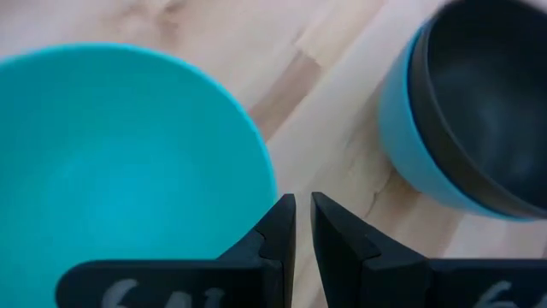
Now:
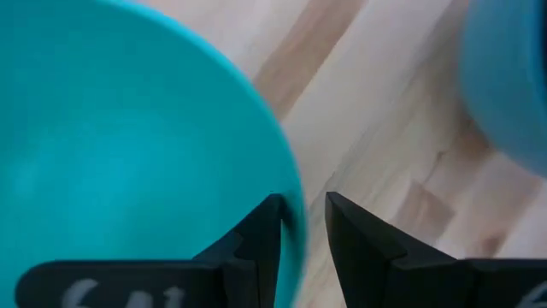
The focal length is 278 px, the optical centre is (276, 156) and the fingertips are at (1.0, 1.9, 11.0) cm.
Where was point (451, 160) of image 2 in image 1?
[385, 199]
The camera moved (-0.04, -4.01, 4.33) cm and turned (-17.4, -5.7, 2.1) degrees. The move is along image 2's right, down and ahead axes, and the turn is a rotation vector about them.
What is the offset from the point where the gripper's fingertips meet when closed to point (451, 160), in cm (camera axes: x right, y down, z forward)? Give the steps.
Same point in image 1: (385, 199)
Lens distortion: small
Without the rotation = (385, 199) rotated by (17.4, 5.7, -2.1) degrees = (419, 109)
Disparity in y = 109 − 160 = -51 px
Pixels from centre = 109 − 156 = -47 px
Depth = (focal length × move down − pixels from centre × move ahead) / disparity = (278 × (-4.01) − (-47) × 4.33) / (-51) = (-1114.78 − (-203.51)) / (-51) = -911.27 / (-51) = 17.9 cm
Right of the camera ≈ 11.5 cm
Down from the camera ≈ 0.2 cm
From the fingertips = (right, down, depth) − fingertips = (11.5, 0.2, 17.9) − (1.0, 1.9, 11.0) = (10.5, -1.7, 6.9) cm
Would closing now pinch that exact spot? no
